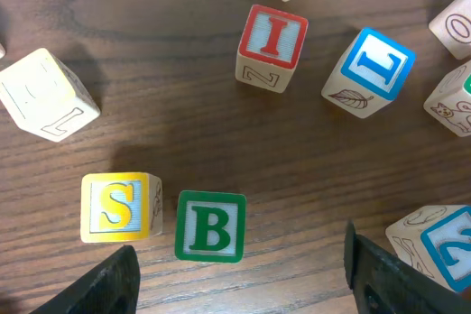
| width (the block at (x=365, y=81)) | 3.2 centimeters. |
